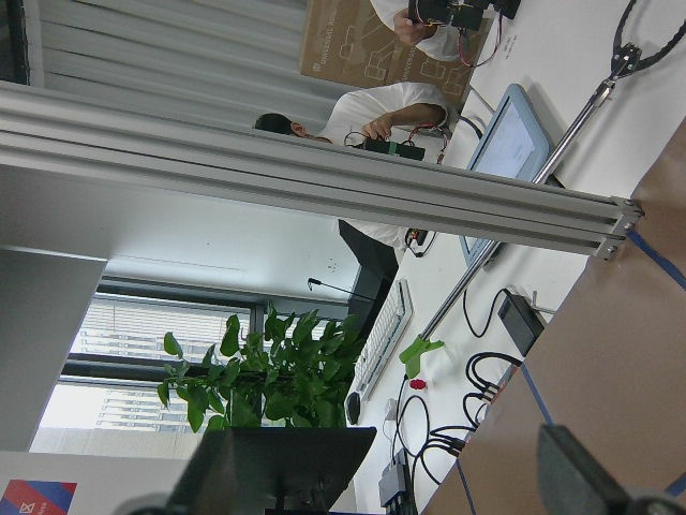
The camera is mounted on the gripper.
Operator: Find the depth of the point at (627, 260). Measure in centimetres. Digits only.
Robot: 52.8
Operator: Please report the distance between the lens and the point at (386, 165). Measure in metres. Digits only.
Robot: 0.456
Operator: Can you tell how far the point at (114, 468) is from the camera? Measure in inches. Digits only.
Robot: 98.4
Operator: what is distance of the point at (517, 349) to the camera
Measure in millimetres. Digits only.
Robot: 825
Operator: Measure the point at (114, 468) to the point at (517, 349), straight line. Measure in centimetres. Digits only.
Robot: 239.0
